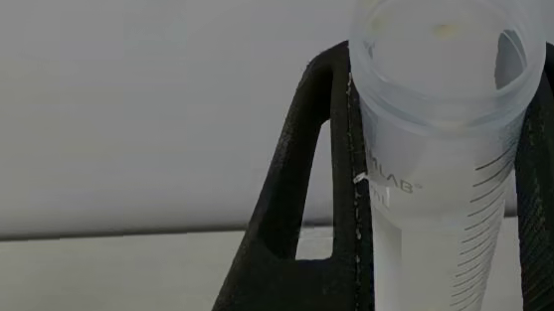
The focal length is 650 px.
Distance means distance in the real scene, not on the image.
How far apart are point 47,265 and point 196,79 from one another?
17.8 cm

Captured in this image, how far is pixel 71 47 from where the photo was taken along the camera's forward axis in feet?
1.149

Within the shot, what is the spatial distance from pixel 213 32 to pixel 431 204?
0.211 meters

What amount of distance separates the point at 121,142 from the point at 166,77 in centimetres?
6.2

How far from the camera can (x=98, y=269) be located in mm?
453

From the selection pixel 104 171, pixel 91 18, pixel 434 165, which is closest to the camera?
pixel 434 165

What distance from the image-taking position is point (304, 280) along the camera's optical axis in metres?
0.109

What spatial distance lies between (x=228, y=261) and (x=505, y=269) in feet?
0.601

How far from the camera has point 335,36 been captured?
0.339 metres

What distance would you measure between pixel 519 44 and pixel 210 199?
32.8cm

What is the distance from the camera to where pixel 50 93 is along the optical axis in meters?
0.378

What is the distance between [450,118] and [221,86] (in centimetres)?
24.9

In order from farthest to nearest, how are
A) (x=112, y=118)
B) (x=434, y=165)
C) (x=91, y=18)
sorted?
(x=112, y=118), (x=91, y=18), (x=434, y=165)

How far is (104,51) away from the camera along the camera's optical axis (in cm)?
35.2

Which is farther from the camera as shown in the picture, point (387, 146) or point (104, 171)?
point (104, 171)

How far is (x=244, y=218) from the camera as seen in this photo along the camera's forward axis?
465 mm

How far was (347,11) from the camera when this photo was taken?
1.071 feet

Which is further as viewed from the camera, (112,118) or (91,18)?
(112,118)

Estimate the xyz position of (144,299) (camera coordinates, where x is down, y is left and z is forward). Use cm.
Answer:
(8.9, 8.0, 43.5)

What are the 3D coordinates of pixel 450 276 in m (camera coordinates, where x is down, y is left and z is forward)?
(0.035, -0.050, 0.184)

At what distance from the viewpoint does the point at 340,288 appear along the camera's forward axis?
0.107 meters

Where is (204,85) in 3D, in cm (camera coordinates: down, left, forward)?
(-3.9, 3.9, 36.9)
